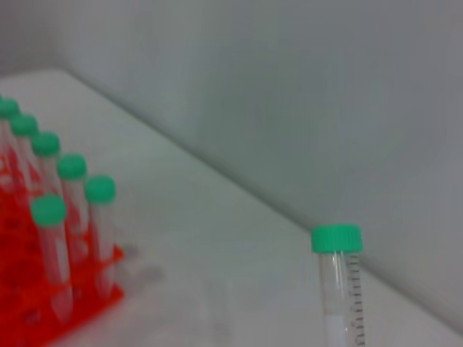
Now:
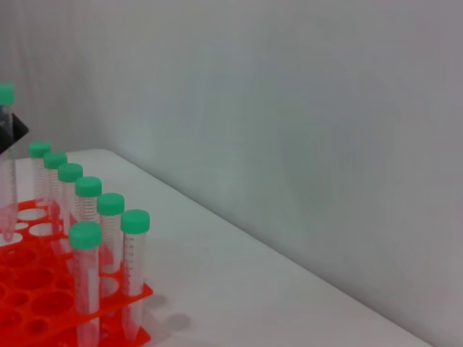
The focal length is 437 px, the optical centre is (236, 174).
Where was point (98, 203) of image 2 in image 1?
[57, 166]
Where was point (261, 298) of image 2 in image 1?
[231, 242]
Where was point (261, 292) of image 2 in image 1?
[231, 236]
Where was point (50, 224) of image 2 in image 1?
[9, 176]
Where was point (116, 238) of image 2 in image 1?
[81, 201]
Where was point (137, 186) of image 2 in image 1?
[99, 118]
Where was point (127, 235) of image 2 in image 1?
[92, 203]
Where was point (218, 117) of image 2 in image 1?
[182, 47]
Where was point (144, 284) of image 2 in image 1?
[114, 247]
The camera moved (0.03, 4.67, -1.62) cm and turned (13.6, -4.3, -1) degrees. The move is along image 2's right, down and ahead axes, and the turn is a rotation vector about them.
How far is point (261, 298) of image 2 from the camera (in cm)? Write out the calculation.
Same point in image 1: (231, 242)
Lens distortion: small
With the camera's turn undone = (231, 242) rotated by (-13.6, 4.3, 1) degrees = (263, 355)
Disparity in y = 355 − 298 = 57 px
Pixels from centre = 355 − 174 = 181 px
Depth = (focal length × move down − pixels from centre × move ahead) / disparity = (437 × 4.67 − 181 × (-1.62)) / 57 = (2040.79 − (-293.22)) / 57 = 2334.01 / 57 = 40.9 cm
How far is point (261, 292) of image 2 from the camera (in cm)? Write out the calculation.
Same point in image 1: (231, 236)
Lens distortion: small
With the camera's turn undone = (231, 236) rotated by (-13.6, 4.3, 1) degrees = (263, 348)
Disparity in y = 348 − 292 = 56 px
Pixels from centre = 348 − 174 = 174 px
Depth = (focal length × move down − pixels from centre × move ahead) / disparity = (437 × 4.67 − 174 × (-1.62)) / 56 = (2040.79 − (-281.88)) / 56 = 2322.67 / 56 = 41.5 cm
